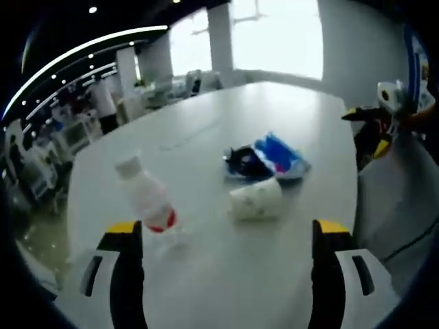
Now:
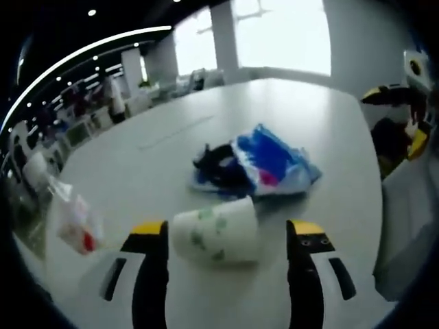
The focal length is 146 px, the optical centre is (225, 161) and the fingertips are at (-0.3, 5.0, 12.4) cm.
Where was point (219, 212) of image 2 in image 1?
[259, 186]
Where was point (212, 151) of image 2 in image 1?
[236, 151]
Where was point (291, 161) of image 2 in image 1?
[293, 157]
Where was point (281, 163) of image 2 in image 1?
[286, 158]
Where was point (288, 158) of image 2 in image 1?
[291, 155]
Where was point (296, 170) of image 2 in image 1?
[297, 163]
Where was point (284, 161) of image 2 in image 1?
[288, 157]
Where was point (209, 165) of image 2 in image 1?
[236, 161]
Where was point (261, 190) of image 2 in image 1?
[275, 175]
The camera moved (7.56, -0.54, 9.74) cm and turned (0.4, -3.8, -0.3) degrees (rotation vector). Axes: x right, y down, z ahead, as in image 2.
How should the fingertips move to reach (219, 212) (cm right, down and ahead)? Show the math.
Same point in image 1: (259, 186)
Lens distortion: small
Without the rotation = (259, 186) rotated by (-0.4, 3.8, 0.3) degrees = (269, 188)
Shift in x = 269 - 219 = 50 px
Pixels from centre = 269 - 225 = 44 px
Depth = (focal length × move right - pixels from centre × move ahead) / shift = (146 × 7.56 - 44 × 9.74) / 50 = (1103.76 - 428.56) / 50 = 675.2 / 50 = 13.5 cm
Right of the camera ≈ -0.6 cm
Down from the camera ≈ 4.9 cm
Offset = (right, down, depth) - fingertips = (-0.6, 4.9, 13.5) - (-0.3, 5.0, 12.4) = (-0.3, -0.1, 1.1) cm
If I closed now, would that point be between the fingertips? maybe
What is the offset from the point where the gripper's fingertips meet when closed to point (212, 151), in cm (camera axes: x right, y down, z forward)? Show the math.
Same point in image 1: (236, 151)
Lens distortion: small
Without the rotation = (236, 151) rotated by (-0.4, 3.8, 0.3) degrees = (246, 152)
Shift in x = 246 - 212 = 34 px
Pixels from centre = 246 - 225 = 21 px
Depth = (focal length × move right - pixels from centre × move ahead) / shift = (146 × 7.56 - 21 × 9.74) / 34 = (1103.76 - 204.54) / 34 = 899.22 / 34 = 26.4 cm
Right of the camera = (x - centre x) × depth / focal length = (212 - 225) × 26.4 / 146 = -2.4 cm
Down from the camera = (y - centre y) × depth / focal length = (151 - 161) × 26.4 / 146 = -1.8 cm
Offset = (right, down, depth) - fingertips = (-2.4, -1.8, 26.4) - (-0.3, 5.0, 12.4) = (-2.1, -6.8, 14.0) cm
If I closed now, would that point be between the fingertips? no
